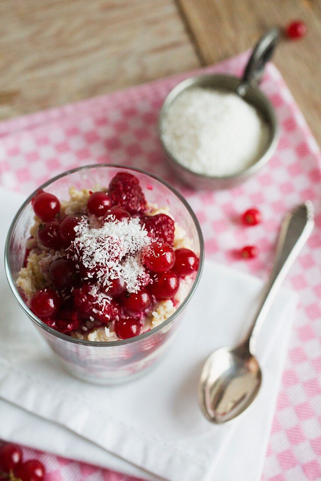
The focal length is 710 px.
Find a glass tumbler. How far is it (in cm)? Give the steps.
Location: (118, 351)
Endpoints: (99, 166), (111, 384)
Span in pixels = sqrt((111 - 99)^2 + (384 - 166)^2) = 218 px
Actual span ≈ 9.1 cm
Depth = focal length * actual span / span in pixels = 710 * 9.1 / 218 = 29.6 cm
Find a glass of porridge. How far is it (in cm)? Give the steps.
Location: (105, 268)
Endpoints: (100, 166), (111, 384)
Span in pixels = sqrt((111 - 100)^2 + (384 - 166)^2) = 218 px
Actual span ≈ 8.5 cm
Depth = focal length * actual span / span in pixels = 710 * 8.5 / 218 = 27.7 cm
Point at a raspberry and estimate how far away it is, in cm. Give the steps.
Location: (127, 193)
Endpoints: (115, 176), (140, 211)
Span in pixels = sqrt((140 - 115)^2 + (211 - 176)^2) = 43 px
Actual span ≈ 1.8 cm
Depth = focal length * actual span / span in pixels = 710 * 1.8 / 43 = 29.7 cm
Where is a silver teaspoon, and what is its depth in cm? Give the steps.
Location: (240, 360)
Endpoints: (213, 422), (308, 201)
Span in pixels = sqrt((308 - 213)^2 + (422 - 201)^2) = 241 px
Actual span ≈ 11.0 cm
Depth = focal length * actual span / span in pixels = 710 * 11.0 / 241 = 32.4 cm
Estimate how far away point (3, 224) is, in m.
0.341
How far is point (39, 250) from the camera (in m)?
0.292
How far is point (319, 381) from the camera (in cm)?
33.5
